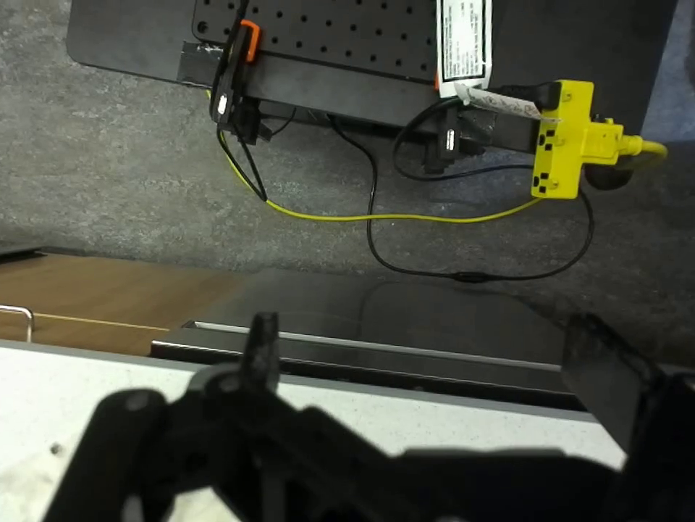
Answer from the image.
Q1. Depth order question: does point (444, 375) come after point (255, 349) going away from the camera?
Options: No | Yes
A1. Yes

Q2. What's the depth to the towel at pixel (24, 482)?
Options: 583 mm | 1206 mm
A2. 583 mm

Q3. Please estimate how far the towel at pixel (24, 482) lies from point (8, 383).
Options: 41 mm | 83 mm | 58 mm | 117 mm
A3. 117 mm

